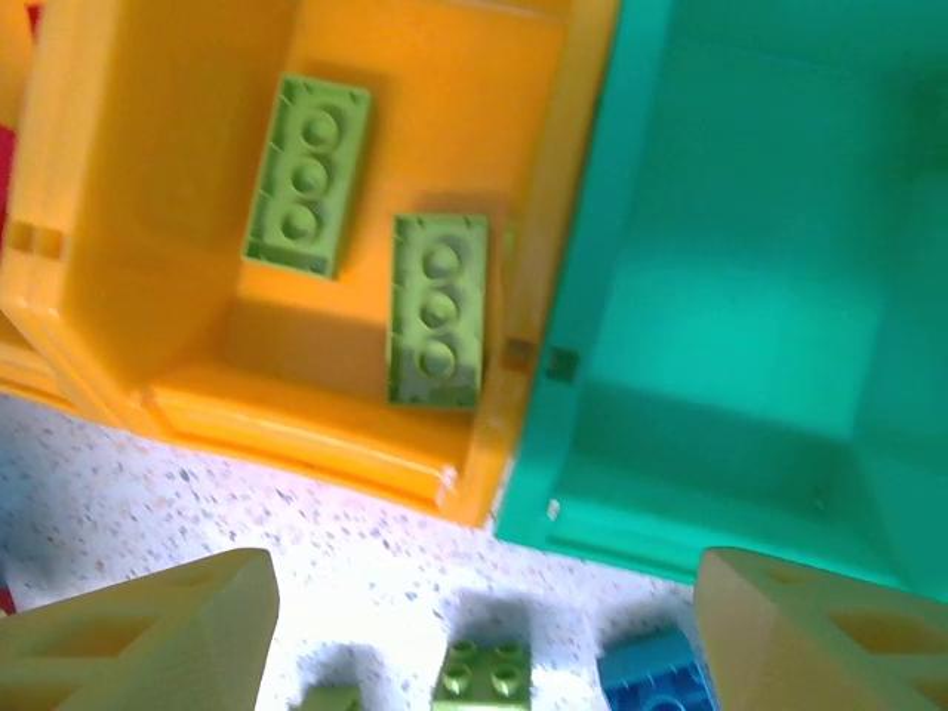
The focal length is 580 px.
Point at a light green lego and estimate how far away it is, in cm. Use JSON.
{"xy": [307, 178], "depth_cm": 19.6}
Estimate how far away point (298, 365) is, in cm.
20.9
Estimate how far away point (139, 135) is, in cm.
14.8
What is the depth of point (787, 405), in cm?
19.3
